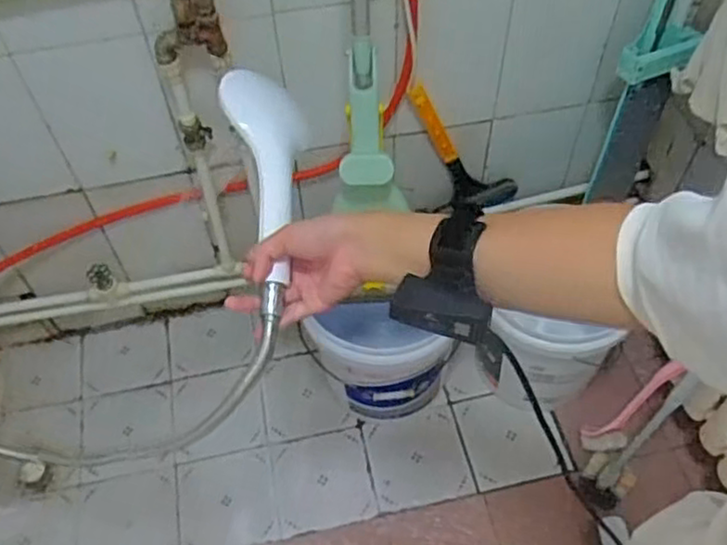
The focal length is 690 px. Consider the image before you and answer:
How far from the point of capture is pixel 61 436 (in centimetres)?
141.1

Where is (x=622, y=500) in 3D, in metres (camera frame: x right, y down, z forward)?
(0.496, 0.437, 1.316)

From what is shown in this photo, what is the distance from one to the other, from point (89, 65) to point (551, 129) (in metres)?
0.843

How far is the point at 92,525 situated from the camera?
133.2 centimetres

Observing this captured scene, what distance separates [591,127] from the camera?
136.3 centimetres

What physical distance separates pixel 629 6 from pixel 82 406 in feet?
4.301

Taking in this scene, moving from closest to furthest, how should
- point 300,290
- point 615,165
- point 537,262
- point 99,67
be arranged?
point 537,262 → point 300,290 → point 99,67 → point 615,165

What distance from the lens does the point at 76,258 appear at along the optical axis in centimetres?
134.5

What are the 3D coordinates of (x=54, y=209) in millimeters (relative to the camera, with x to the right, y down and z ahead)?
(-558, -115, 1242)

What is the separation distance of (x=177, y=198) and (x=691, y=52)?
3.022 feet

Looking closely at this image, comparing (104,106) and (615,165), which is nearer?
(104,106)

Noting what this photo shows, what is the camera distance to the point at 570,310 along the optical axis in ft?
1.562

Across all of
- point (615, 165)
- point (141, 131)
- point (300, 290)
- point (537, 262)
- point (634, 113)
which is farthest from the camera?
point (615, 165)

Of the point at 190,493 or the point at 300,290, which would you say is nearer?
the point at 300,290

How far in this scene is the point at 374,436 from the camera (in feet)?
4.640

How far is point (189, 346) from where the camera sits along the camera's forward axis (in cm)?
152.5

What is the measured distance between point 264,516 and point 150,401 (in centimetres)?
35.3

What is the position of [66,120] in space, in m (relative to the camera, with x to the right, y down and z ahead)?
(-0.476, -0.243, 1.102)

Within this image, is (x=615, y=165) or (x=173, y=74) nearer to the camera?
(x=173, y=74)

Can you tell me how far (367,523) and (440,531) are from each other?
0.448 ft

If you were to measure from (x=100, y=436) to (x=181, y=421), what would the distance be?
0.544ft

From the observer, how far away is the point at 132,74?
104.3 centimetres

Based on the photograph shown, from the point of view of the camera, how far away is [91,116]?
3.605ft
